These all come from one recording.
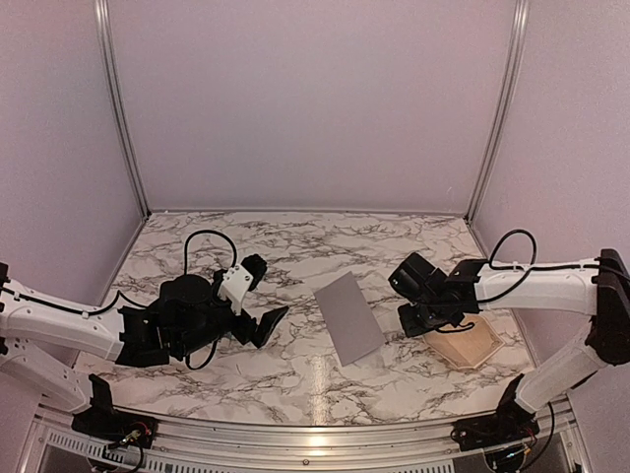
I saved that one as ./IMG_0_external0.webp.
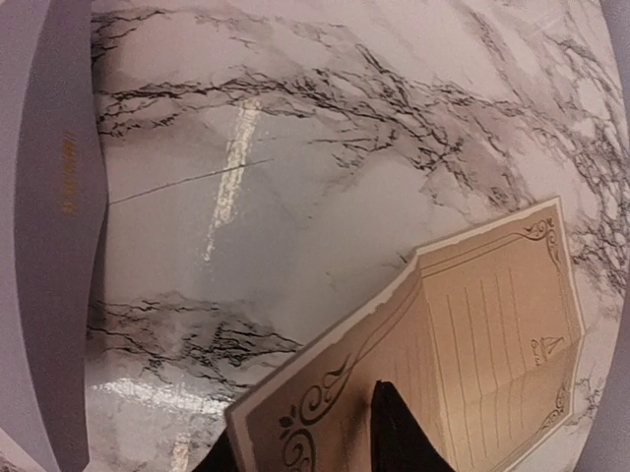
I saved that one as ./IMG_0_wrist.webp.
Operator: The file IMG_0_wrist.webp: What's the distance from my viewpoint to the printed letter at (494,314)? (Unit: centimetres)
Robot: Looking through the camera, the printed letter at (494,314) is about 17.0 cm away.
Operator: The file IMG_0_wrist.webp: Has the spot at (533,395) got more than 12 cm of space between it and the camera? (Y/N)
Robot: Y
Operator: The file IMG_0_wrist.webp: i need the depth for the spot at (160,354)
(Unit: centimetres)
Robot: The spot at (160,354) is at a depth of 13.5 cm.
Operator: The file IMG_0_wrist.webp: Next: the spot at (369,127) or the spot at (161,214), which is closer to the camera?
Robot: Weighing the spot at (369,127) against the spot at (161,214) for camera distance, the nearer is the spot at (161,214).
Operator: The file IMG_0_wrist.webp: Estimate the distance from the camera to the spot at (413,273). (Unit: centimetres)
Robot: As far as I can tell, the spot at (413,273) is 16.1 cm from the camera.
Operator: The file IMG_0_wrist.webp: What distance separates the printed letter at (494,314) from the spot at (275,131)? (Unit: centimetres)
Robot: The spot at (275,131) lies at a distance from the printed letter at (494,314) of about 15.4 cm.
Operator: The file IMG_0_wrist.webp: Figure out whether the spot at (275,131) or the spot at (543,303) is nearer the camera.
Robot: Checking the spot at (543,303) against the spot at (275,131), the one with less depth is the spot at (275,131).
